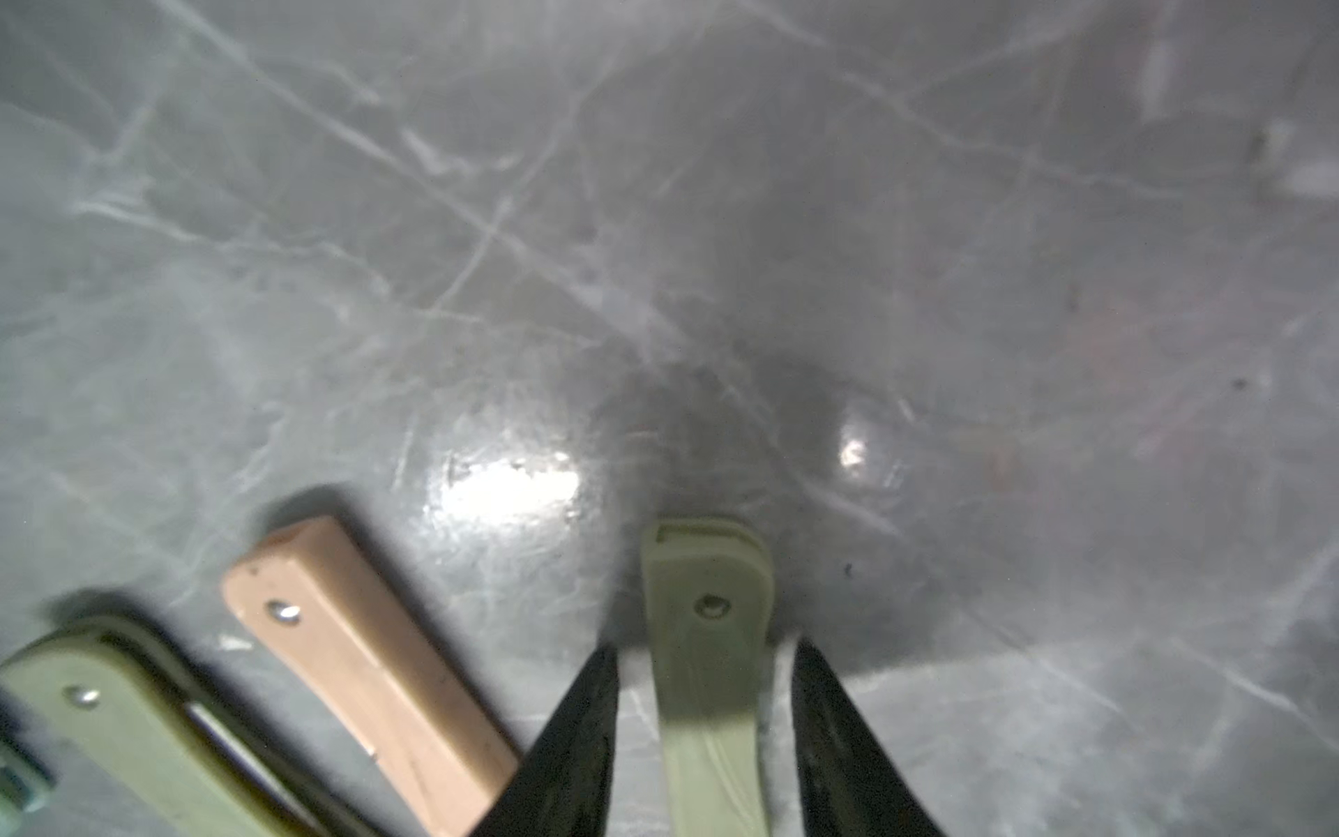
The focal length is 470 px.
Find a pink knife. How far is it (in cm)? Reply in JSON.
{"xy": [363, 652], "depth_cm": 8.3}
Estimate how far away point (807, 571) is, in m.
0.085
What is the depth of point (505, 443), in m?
0.076
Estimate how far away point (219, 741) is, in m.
0.097
